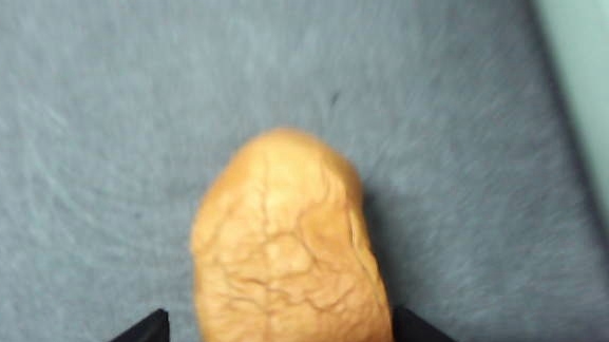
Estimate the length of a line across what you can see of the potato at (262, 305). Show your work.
True span ≈ 4.5 cm
Opposite edges: (196, 319), (382, 281)
Apparent span = sqrt((382 - 196)^2 + (319 - 281)^2) = 190 px
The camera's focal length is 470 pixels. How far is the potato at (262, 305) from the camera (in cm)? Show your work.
Depth = focal length * true span / apparent span = 470 * 4.5 / 190 = 11.1 cm
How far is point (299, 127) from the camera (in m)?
0.166
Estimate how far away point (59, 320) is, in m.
0.157
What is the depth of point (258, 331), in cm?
10.7
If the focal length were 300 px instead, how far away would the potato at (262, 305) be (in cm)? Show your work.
Depth = focal length * true span / apparent span = 300 * 4.5 / 190 = 7.1 cm
